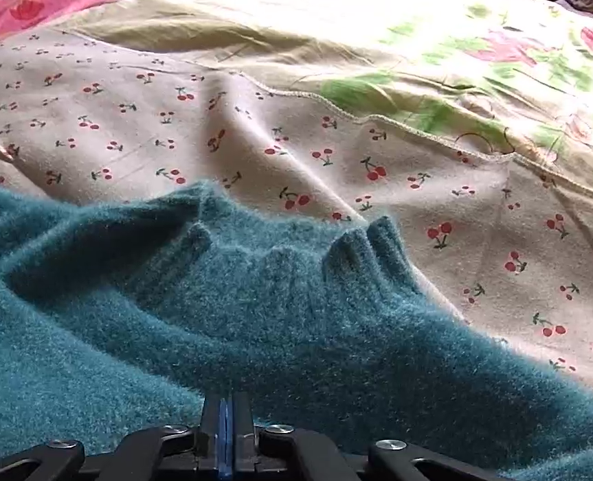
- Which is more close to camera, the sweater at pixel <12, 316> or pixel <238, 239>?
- The sweater at pixel <12, 316>, I think.
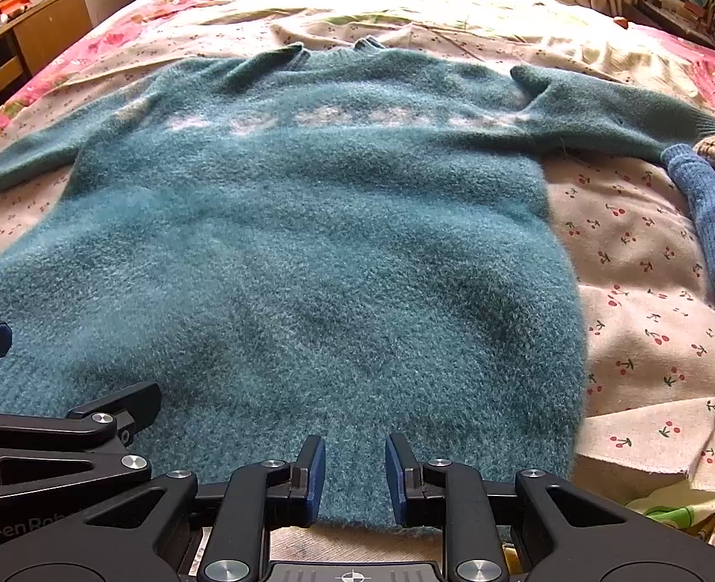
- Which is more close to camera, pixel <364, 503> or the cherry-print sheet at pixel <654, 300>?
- Pixel <364, 503>, I think.
